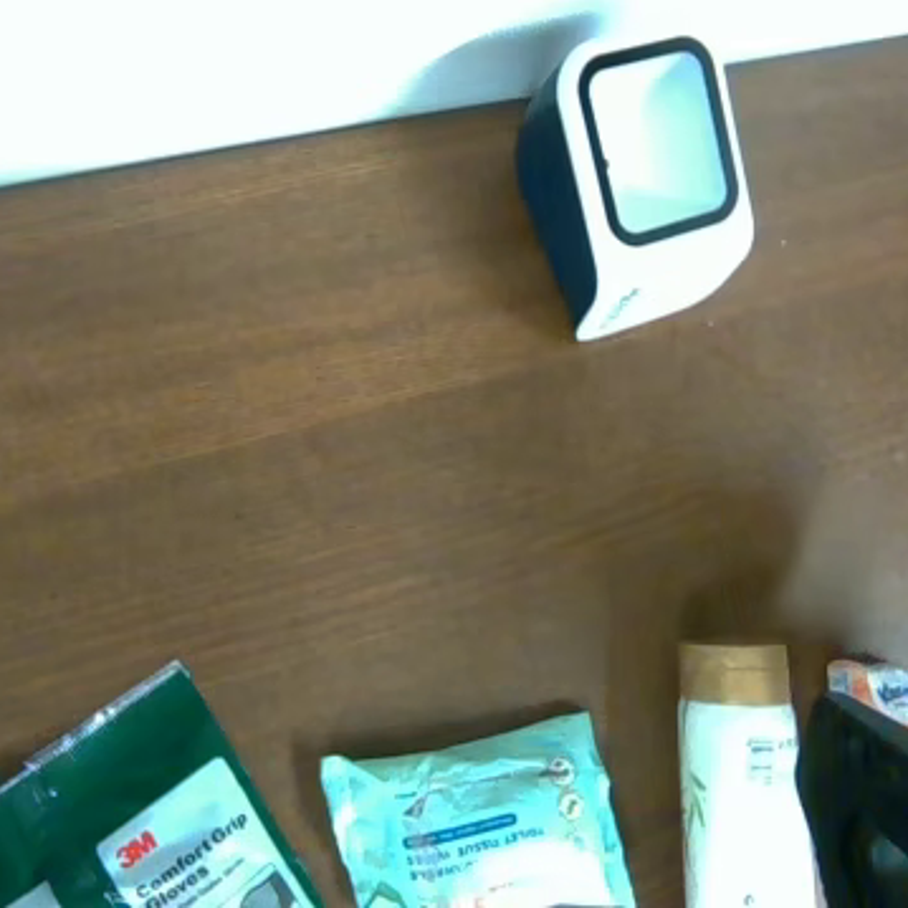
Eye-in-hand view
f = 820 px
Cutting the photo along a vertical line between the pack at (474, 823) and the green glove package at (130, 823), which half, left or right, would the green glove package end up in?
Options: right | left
left
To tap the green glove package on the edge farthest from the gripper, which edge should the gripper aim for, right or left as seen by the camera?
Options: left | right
left
